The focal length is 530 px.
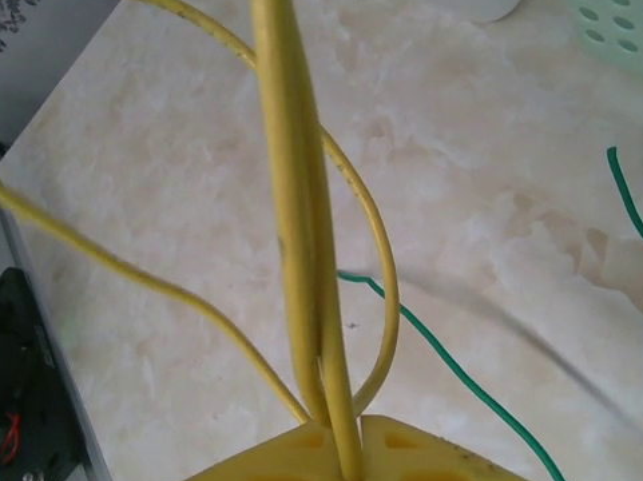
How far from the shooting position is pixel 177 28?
448 millimetres

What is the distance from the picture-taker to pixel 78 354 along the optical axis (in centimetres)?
37.8

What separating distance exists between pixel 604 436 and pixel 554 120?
138 millimetres

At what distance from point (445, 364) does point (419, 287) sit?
1.51 inches

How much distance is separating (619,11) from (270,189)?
0.205m

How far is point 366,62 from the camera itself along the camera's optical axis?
1.035 feet

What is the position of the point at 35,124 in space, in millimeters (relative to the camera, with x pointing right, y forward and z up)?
(-284, 537, 115)

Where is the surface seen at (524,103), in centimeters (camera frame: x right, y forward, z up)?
(9.8, 24.9, 6.6)

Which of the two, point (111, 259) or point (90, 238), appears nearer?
point (111, 259)

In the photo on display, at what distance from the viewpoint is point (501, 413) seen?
20.7cm

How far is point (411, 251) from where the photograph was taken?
25.7 centimetres

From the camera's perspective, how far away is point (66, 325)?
1.305 feet

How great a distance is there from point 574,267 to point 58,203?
0.416 metres

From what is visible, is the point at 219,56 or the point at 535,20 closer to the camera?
the point at 535,20

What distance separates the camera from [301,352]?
0.069 metres

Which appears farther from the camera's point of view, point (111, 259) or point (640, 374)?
point (111, 259)

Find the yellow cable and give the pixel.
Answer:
[293, 187]

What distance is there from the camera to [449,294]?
23.9 centimetres
